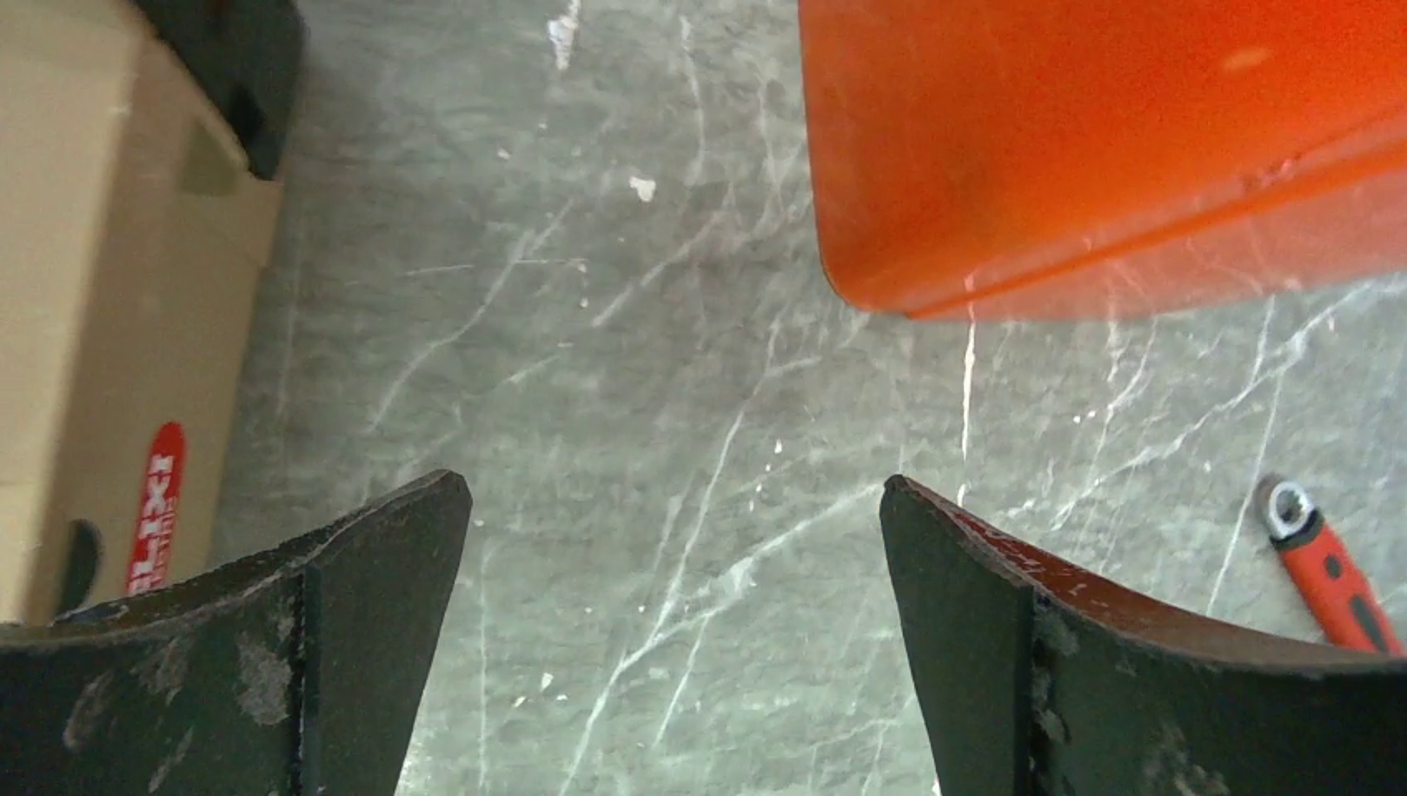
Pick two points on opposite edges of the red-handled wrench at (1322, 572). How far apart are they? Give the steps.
Actual size ≈ 3.4 cm
Edges: (1298, 588), (1347, 556)
Apparent size = √((1347 − 1298)² + (588 − 556)²) = 59 px
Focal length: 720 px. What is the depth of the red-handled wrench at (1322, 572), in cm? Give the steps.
Distance = focal length × actual size ÷ apparent size = 720 × 3.4 ÷ 59 = 41.5 cm
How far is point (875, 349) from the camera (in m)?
0.36
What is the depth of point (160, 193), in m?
0.14
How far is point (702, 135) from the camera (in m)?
0.34
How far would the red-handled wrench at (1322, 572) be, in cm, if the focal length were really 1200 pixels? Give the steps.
Distance = focal length × actual size ÷ apparent size = 1200 × 3.4 ÷ 59 = 69.2 cm
